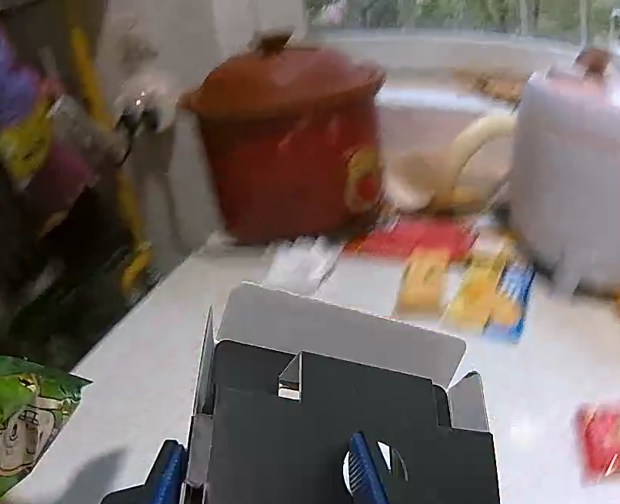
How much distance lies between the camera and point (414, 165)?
1.786 ft

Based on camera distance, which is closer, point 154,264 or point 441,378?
point 441,378

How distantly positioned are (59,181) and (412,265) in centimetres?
53.6

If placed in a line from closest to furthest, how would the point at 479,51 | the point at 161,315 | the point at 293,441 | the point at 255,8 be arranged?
the point at 293,441 → the point at 161,315 → the point at 479,51 → the point at 255,8

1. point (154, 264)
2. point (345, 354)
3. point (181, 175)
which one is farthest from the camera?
point (154, 264)

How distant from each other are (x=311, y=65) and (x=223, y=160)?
5.39 inches

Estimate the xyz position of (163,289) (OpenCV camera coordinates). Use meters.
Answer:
(-0.161, 0.039, 0.505)

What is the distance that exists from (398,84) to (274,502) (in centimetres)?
67.0

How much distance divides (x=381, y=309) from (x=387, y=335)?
270 millimetres

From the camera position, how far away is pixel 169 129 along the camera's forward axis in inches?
30.52

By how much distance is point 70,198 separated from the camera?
0.681 m

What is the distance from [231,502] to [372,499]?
0.036 metres

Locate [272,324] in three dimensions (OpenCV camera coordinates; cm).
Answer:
(-1.3, 2.6, 16.7)

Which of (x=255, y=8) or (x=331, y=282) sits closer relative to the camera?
(x=331, y=282)

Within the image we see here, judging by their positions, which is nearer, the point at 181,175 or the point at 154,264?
the point at 181,175

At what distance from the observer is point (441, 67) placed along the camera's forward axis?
641mm

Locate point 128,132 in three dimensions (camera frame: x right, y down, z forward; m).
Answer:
(-0.301, -0.211, 0.746)

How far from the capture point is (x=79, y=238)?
871mm

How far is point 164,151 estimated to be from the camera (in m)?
0.805

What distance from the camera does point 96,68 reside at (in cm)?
74.7

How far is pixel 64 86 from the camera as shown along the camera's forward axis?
70.9 centimetres

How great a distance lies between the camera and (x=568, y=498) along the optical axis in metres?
0.244

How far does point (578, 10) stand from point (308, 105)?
534 millimetres
